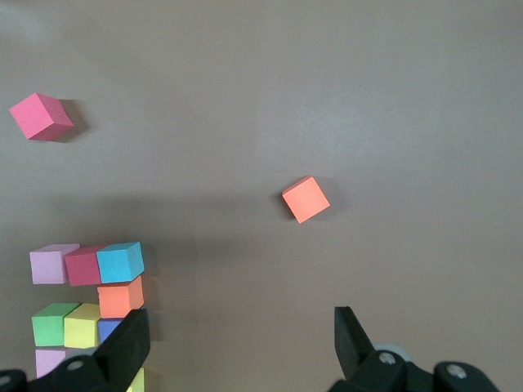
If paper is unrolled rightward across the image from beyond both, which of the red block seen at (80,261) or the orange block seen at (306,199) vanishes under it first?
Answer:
The red block.
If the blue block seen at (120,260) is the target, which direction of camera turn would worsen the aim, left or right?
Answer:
Right.
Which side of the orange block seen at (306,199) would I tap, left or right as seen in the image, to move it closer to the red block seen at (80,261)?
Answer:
Right.
